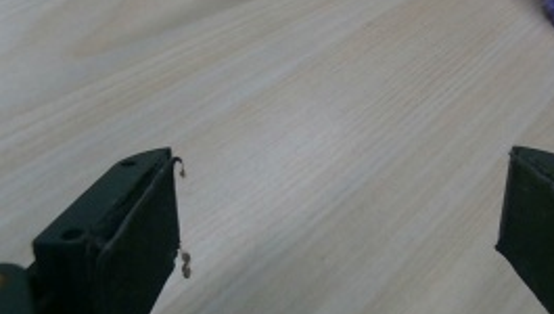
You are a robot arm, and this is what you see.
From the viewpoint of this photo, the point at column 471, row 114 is 18.3 cm away.
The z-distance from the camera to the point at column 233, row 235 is 14.2 cm.
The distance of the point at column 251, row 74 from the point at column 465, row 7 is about 12.0 cm.
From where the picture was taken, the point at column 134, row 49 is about 17.4 cm away.
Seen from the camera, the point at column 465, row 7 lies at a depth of 21.9 cm.
